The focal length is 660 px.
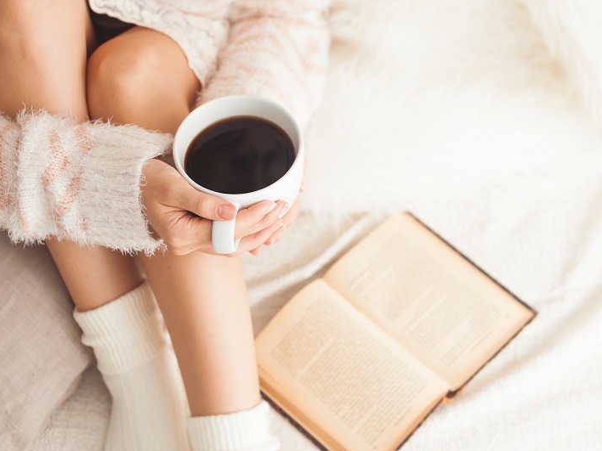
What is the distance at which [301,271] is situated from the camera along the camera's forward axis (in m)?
0.89

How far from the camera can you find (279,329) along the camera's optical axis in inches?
32.9

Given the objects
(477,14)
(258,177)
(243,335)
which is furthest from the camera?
(477,14)

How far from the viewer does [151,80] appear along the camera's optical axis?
0.71 meters

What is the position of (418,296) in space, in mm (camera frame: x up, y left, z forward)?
(-94, -154, 859)

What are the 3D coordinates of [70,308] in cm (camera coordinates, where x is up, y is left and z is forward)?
(-10, 27, 79)

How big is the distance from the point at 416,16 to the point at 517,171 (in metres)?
0.26

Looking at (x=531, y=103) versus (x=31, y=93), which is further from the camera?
(x=531, y=103)

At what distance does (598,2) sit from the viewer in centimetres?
78

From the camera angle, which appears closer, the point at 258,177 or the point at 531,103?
the point at 258,177

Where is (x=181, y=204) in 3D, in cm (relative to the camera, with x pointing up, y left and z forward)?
(2, 11, 60)

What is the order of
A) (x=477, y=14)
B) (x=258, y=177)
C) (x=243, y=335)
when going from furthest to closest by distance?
1. (x=477, y=14)
2. (x=243, y=335)
3. (x=258, y=177)

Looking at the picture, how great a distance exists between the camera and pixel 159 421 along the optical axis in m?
0.75

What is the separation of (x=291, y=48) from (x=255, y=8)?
70mm

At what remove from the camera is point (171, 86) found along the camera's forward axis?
73 centimetres

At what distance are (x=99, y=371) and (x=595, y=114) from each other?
28.7 inches

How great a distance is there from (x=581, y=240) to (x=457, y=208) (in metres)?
0.17

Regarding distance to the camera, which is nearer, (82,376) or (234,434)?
(234,434)

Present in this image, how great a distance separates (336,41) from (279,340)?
1.41 feet

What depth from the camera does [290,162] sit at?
0.59 m

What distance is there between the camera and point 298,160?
56 cm

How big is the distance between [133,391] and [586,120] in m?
0.69

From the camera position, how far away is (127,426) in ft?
2.45
